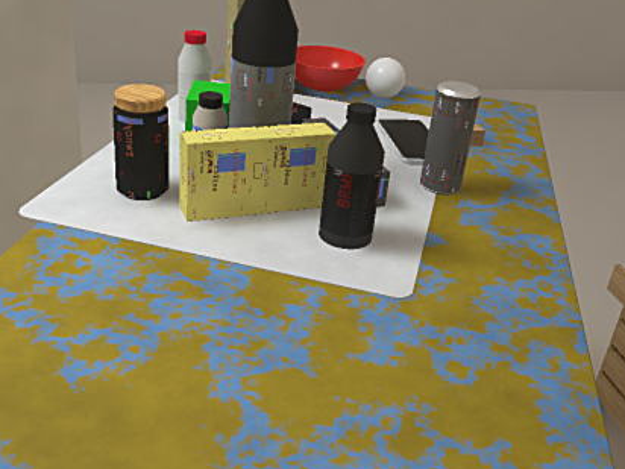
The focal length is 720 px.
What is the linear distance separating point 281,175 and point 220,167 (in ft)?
0.239

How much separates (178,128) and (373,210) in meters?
0.388

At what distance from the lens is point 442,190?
2.997 feet

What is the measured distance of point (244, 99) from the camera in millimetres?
842

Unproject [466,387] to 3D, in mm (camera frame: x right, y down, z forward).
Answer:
(128, 127, 603)

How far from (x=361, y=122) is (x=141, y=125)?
241 millimetres

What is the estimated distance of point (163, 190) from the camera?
83.6 centimetres

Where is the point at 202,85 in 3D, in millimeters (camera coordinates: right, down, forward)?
(-150, -203, 985)

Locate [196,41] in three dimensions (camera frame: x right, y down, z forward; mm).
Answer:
(-161, -268, 1002)

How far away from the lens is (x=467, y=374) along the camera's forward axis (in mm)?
619

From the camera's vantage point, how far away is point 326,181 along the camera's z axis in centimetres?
76.1

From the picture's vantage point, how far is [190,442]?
522mm

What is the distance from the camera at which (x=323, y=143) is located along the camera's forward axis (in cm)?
81.6

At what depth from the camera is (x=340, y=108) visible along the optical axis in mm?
1168

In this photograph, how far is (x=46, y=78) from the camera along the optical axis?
4.380ft
